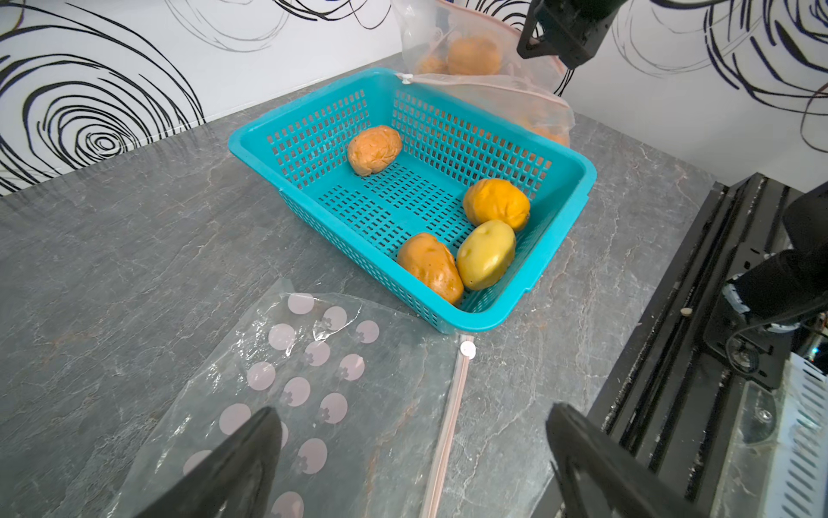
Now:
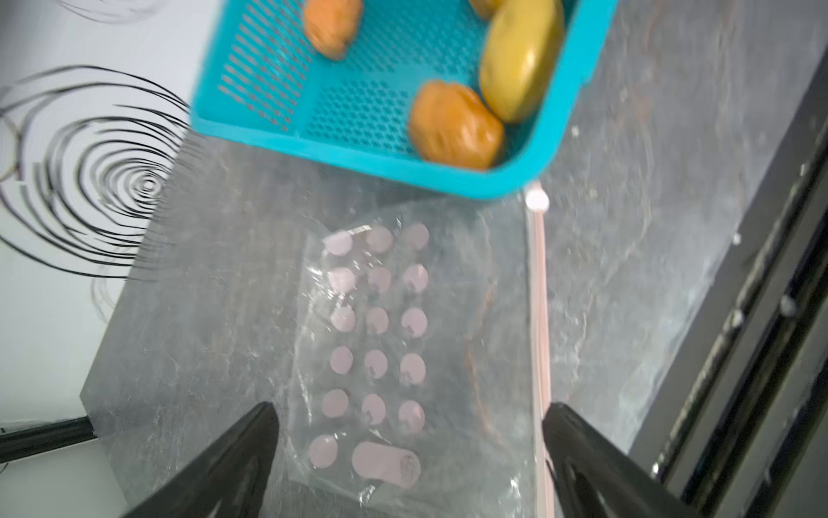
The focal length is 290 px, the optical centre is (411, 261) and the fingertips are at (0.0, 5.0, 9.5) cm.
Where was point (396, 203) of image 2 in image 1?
[360, 297]
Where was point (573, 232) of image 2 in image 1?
[485, 385]
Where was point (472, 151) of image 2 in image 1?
[441, 292]
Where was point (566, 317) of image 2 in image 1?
[464, 452]
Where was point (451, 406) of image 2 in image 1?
[337, 511]
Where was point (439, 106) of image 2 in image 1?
[430, 252]
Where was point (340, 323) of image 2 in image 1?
[254, 378]
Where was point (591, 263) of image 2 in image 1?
[491, 414]
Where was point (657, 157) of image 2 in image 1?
[544, 359]
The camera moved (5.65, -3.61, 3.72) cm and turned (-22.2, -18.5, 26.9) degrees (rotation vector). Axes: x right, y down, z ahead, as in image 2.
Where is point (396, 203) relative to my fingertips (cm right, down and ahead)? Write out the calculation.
In image 1: (360, 297)
Lens distortion: small
Without the rotation = (360, 297) rotated by (22.2, 18.5, -26.9) degrees = (447, 183)
Parallax in x = 447 − 396 = 51 px
Pixels from centre = 447 − 411 = 36 px
Depth = (focal length × move right − pixels from centre × move ahead) / parallax = (290 × 5.65 − 36 × 3.72) / 51 = (1638.5 − 133.92) / 51 = 1504.58 / 51 = 29.5 cm
Right of the camera ≈ -1.5 cm
Down from the camera ≈ -5.5 cm
From the fingertips = (right, down, depth) − fingertips = (-1.5, -5.5, 29.5) − (0.0, 5.0, 9.5) = (-1.5, -10.5, 20.0) cm
Between the fingers? no
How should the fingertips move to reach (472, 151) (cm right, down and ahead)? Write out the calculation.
In image 1: (441, 292)
Lens distortion: small
Without the rotation = (441, 292) rotated by (22.2, 18.5, -26.9) degrees = (528, 134)
Parallax in x = 528 − 472 = 56 px
Pixels from centre = 528 − 411 = 117 px
Depth = (focal length × move right − pixels from centre × move ahead) / parallax = (290 × 5.65 − 117 × 3.72) / 56 = (1638.5 − 435.24) / 56 = 1203.26 / 56 = 21.5 cm
Right of the camera ≈ 4.6 cm
Down from the camera ≈ -7.6 cm
From the fingertips = (right, down, depth) − fingertips = (4.6, -7.6, 21.5) − (0.0, 5.0, 9.5) = (4.6, -12.6, 12.0) cm
Between the fingers? no
